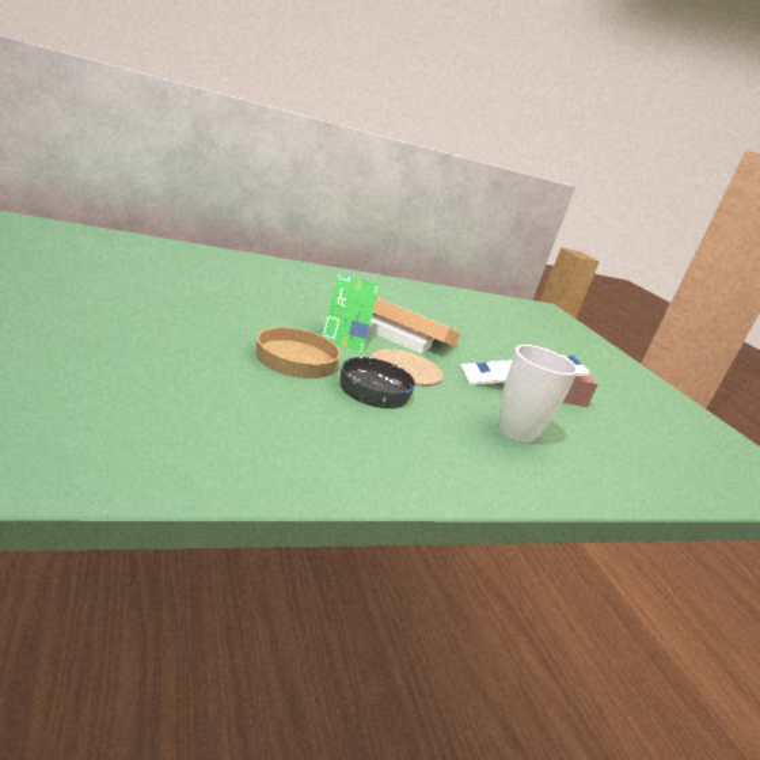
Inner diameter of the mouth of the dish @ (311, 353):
9cm
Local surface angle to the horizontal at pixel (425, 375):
0°
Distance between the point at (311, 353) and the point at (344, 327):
8cm
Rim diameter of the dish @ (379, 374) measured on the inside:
8cm
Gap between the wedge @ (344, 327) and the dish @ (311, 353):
3cm
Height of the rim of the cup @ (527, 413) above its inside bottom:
9cm
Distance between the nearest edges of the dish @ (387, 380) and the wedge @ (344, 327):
7cm
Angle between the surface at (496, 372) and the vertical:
73°
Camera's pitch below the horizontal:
24°
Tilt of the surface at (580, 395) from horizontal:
90°
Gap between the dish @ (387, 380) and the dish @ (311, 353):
1cm
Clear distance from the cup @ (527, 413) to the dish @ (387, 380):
10cm
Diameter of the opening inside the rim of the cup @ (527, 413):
7cm
